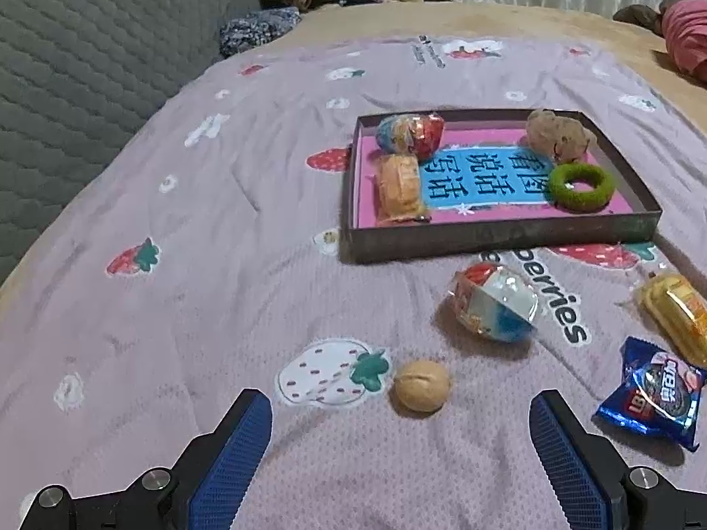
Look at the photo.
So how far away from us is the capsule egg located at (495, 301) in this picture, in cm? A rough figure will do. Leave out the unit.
26
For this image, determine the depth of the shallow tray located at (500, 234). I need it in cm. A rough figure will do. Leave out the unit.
35
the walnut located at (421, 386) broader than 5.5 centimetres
no
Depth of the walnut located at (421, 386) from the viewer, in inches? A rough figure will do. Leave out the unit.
10
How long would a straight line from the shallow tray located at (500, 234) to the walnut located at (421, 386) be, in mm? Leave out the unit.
169
